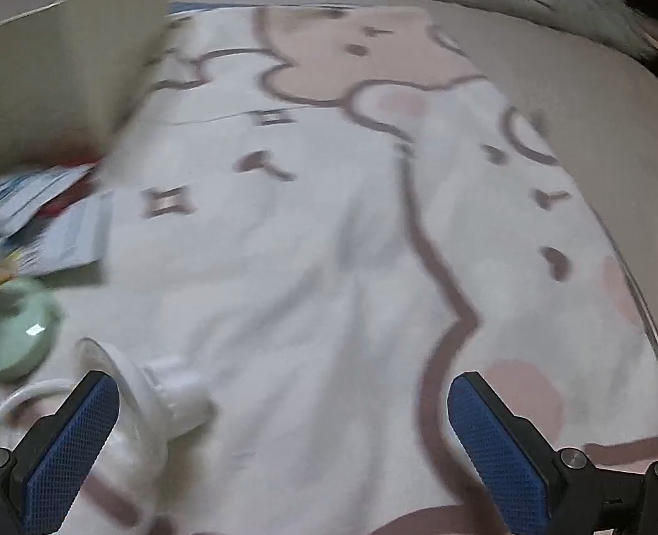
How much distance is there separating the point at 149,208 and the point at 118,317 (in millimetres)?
69

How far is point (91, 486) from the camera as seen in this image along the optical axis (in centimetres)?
11.0

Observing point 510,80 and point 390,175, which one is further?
point 510,80

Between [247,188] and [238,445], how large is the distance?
0.139 metres

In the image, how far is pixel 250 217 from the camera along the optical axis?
201 millimetres

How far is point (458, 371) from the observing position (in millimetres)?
159

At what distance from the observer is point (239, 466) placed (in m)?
0.125

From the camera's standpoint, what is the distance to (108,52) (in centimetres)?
21.0

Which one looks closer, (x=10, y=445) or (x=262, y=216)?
(x=10, y=445)

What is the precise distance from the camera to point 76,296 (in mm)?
157

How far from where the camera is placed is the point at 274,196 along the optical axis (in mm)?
213

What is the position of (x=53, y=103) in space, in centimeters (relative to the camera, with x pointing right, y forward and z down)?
(-16.7, 18.1, -10.3)

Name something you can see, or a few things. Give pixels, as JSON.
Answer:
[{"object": "white cable", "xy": [155, 418]}]

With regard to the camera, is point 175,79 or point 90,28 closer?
point 90,28

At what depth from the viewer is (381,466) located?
5.15 inches

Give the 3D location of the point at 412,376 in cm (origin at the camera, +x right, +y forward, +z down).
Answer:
(3.6, 15.6, 4.5)

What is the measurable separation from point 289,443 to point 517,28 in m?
0.799

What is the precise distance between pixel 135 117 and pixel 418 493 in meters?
0.291
